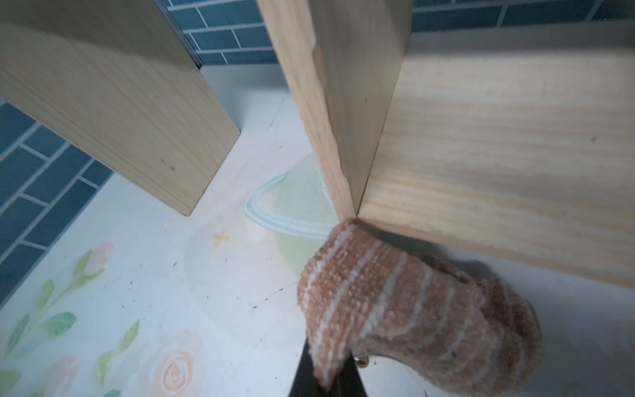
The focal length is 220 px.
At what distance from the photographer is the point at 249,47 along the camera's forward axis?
1.538ft

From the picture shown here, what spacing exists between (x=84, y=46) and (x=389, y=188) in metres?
0.266

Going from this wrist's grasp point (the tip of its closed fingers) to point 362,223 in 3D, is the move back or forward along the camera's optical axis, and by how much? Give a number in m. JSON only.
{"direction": "forward", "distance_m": 0.020}

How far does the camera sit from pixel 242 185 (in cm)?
31.3

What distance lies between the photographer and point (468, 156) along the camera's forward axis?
0.376 feet

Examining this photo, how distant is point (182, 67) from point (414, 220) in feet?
0.970

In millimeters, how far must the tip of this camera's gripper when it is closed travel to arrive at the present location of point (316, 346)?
22

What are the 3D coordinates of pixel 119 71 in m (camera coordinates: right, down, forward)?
(-0.187, -0.116, 0.208)

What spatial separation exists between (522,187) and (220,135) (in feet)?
1.118

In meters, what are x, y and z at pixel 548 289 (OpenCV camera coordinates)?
(0.188, 0.064, 0.182)

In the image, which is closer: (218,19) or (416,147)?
(416,147)

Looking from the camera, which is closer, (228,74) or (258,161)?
(258,161)

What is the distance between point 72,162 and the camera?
0.399 metres

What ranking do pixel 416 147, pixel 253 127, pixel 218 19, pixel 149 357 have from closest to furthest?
pixel 416 147, pixel 149 357, pixel 253 127, pixel 218 19

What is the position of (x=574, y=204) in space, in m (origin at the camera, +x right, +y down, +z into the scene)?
(0.108, 0.000, 0.093)

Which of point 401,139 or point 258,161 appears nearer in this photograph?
point 401,139

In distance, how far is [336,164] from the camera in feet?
0.274

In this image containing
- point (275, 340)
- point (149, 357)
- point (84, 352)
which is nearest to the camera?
point (275, 340)

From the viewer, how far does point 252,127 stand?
36.9 centimetres

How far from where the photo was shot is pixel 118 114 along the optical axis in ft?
0.705

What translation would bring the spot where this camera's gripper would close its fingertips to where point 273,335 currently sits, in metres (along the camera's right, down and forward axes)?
(-0.045, 0.066, 0.118)

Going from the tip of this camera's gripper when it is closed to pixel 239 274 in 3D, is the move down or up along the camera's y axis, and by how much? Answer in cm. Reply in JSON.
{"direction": "down", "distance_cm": 2.2}

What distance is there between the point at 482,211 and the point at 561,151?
0.048 metres

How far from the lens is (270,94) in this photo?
403mm

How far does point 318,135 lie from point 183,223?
30.2cm

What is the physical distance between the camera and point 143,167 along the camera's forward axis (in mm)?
245

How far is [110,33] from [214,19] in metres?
0.333
